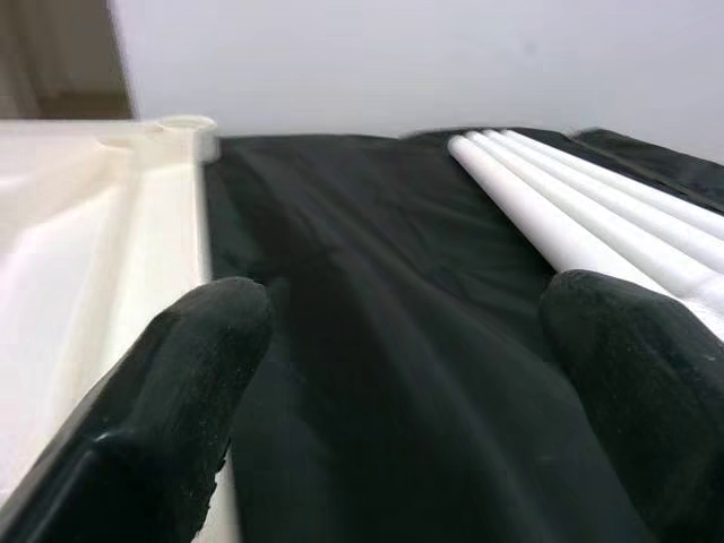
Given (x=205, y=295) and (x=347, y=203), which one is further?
(x=347, y=203)

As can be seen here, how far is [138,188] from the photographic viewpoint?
0.373 metres

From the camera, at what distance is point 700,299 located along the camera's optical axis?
0.841 feet

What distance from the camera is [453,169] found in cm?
50.6

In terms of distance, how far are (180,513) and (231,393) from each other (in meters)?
0.019

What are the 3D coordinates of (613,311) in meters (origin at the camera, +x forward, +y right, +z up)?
(0.074, 0.040, -0.007)

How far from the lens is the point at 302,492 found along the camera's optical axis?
171 millimetres

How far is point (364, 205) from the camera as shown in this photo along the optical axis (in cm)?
40.3

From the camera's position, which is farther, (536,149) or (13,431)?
(536,149)

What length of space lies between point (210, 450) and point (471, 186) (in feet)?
1.421

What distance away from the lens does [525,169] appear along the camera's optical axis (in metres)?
0.468

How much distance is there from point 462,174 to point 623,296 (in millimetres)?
433

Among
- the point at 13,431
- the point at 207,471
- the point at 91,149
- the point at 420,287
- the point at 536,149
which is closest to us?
the point at 207,471

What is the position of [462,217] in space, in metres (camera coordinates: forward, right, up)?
(0.403, 0.082, 0.045)

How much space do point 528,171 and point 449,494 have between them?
0.367 m

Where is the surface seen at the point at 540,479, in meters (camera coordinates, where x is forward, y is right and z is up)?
(0.175, 0.066, -0.080)

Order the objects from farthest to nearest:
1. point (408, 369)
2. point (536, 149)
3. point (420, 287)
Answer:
point (536, 149) → point (420, 287) → point (408, 369)

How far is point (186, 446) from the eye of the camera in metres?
0.061

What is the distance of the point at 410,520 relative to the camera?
0.534 feet

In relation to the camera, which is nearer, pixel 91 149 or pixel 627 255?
pixel 627 255

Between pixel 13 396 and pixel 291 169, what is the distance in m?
0.319

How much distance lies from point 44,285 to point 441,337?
9.08 inches

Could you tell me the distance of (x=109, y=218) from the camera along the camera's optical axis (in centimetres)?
33.9
